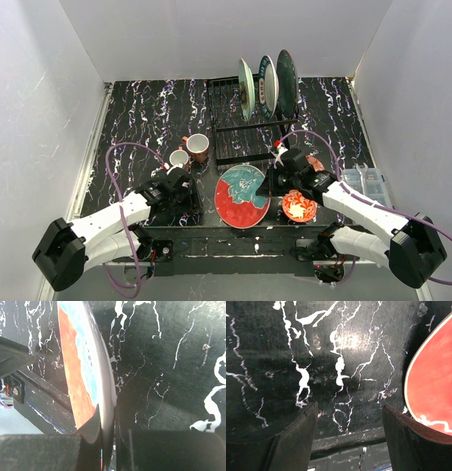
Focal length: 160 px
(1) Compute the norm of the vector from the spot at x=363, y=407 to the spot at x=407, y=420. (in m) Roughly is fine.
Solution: 0.09
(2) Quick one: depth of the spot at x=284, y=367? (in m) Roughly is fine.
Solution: 0.13
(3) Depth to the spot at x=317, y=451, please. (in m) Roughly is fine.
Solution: 0.20
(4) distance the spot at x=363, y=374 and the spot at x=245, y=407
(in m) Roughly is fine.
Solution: 0.11
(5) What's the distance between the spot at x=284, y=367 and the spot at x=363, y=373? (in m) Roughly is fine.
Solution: 0.07
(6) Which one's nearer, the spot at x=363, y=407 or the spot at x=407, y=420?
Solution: spot at x=407, y=420
